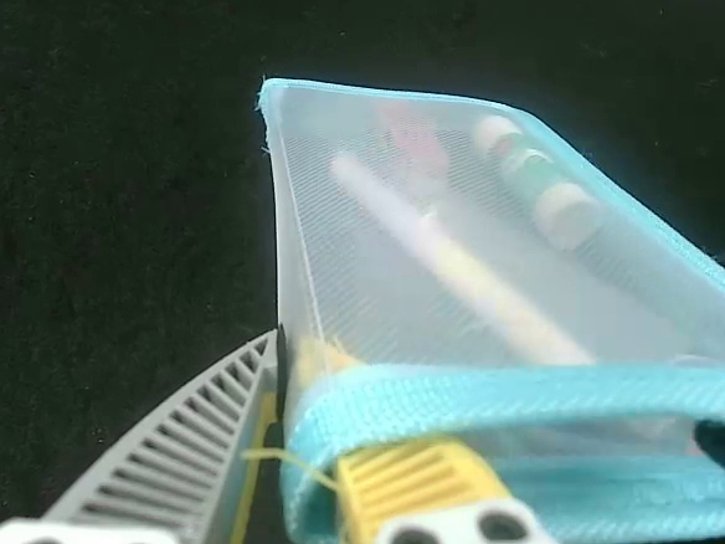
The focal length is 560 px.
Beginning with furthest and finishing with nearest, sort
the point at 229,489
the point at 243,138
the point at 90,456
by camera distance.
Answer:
1. the point at 243,138
2. the point at 90,456
3. the point at 229,489

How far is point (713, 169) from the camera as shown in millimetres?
298

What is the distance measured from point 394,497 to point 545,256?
18.2 cm

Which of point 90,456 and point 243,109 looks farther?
point 243,109

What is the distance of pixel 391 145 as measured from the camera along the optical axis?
0.912 ft

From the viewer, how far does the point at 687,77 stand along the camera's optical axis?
32.5 cm

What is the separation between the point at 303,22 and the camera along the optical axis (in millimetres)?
311

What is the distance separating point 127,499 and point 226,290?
162 mm

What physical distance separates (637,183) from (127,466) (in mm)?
276

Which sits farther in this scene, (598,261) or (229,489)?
(598,261)

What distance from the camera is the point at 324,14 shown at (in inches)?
12.43

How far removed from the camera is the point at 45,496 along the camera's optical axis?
199 mm

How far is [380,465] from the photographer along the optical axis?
0.095 metres

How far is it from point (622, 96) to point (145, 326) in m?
0.273

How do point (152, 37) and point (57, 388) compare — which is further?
point (152, 37)

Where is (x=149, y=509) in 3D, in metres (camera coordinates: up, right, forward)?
(-0.034, -0.030, 0.080)

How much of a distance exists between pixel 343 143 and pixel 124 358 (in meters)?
0.139

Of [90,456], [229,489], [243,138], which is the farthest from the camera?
[243,138]

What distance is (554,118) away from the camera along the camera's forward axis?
0.301 metres

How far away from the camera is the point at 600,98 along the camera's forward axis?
0.312 meters

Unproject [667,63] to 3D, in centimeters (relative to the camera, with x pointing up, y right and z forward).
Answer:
(11.8, 17.3, 32.8)

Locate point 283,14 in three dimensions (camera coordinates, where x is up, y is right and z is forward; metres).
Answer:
(0.143, -0.044, 0.312)

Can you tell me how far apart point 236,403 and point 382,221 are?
15.0cm
